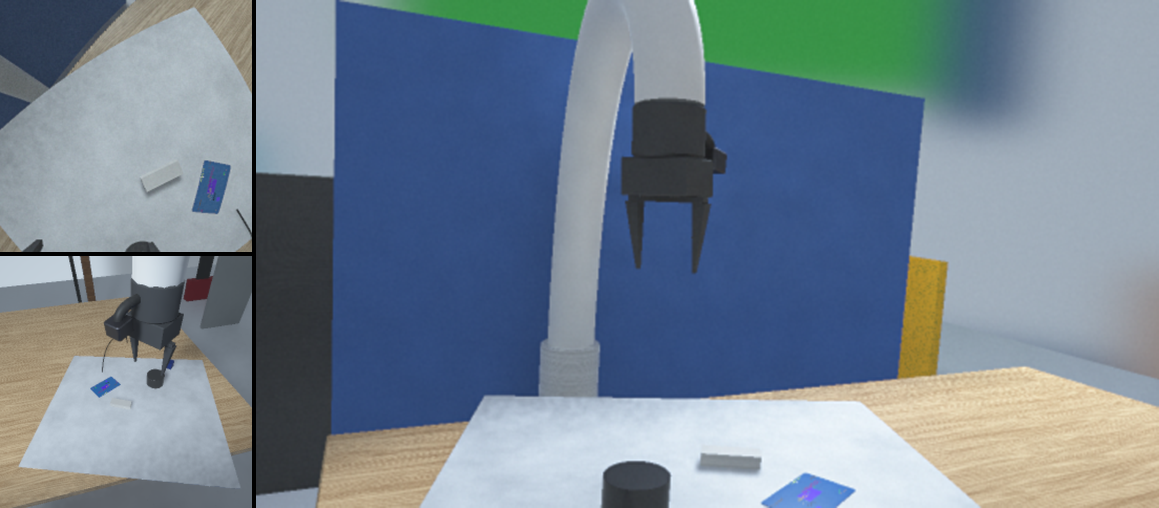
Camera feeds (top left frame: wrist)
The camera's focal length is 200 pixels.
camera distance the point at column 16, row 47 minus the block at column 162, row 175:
0.292 m
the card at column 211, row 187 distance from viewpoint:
0.296 m
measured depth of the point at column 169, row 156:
0.292 m
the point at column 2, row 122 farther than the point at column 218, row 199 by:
0.492 m
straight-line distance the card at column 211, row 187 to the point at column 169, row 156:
0.089 m
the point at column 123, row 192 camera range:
0.285 m
